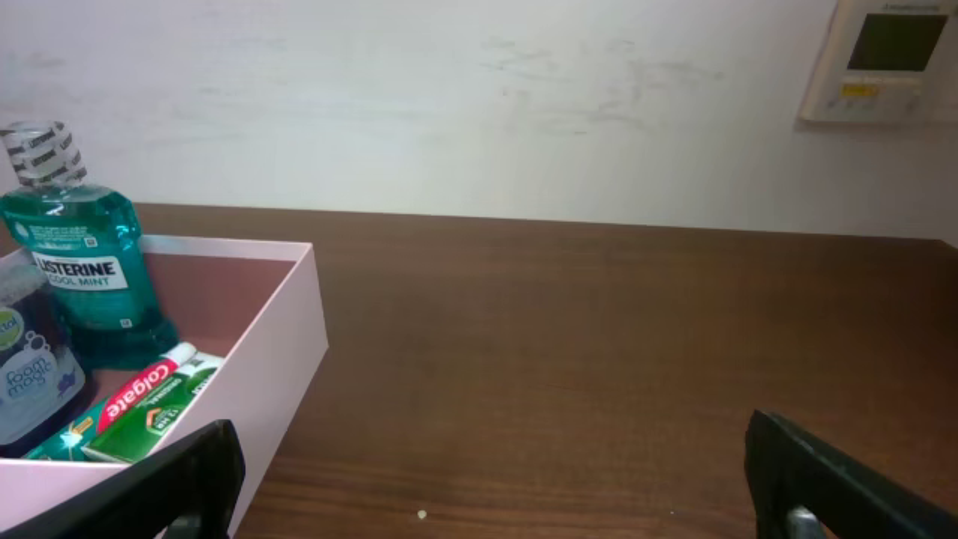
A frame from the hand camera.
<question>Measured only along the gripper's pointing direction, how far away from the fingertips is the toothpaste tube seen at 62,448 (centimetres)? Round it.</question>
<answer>13 cm more.</answer>
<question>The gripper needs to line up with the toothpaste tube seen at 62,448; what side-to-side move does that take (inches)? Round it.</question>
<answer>For the toothpaste tube seen at 62,448: 9 in left.</answer>
